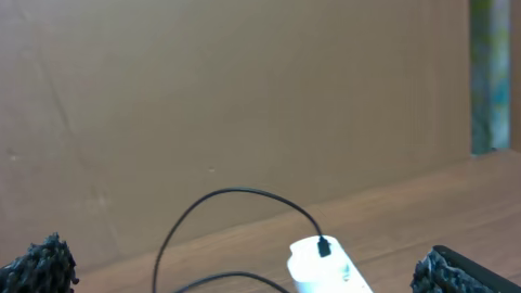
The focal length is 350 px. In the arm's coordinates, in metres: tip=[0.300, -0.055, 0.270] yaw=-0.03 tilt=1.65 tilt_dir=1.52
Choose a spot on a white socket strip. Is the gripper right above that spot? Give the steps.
White socket strip: pixel (328, 280)
Where the gripper would land: below the picture
Offset right in the picture ≈ 0.027 m
Offset up in the picture ≈ 0.244 m
Picture right, in the arm's axes = (cos(yaw), sin(yaw)) = (cos(-0.03), sin(-0.03)) = (1.000, -0.030)
Picture up, in the arm's axes = (-sin(yaw), cos(yaw)) = (0.030, 1.000)
Move = offset right × picture right + offset up × picture up = 0.027 × (1.000, -0.030) + 0.244 × (0.030, 1.000) = (0.034, 0.243) m
Goal = tip + move = (0.300, -0.055) + (0.034, 0.243) = (0.334, 0.188) m
Distance to move = √(0.034² + 0.243²) = 0.245 m
Lined up (within 0.02 m)? 0.245 ≥ 0.02, so no
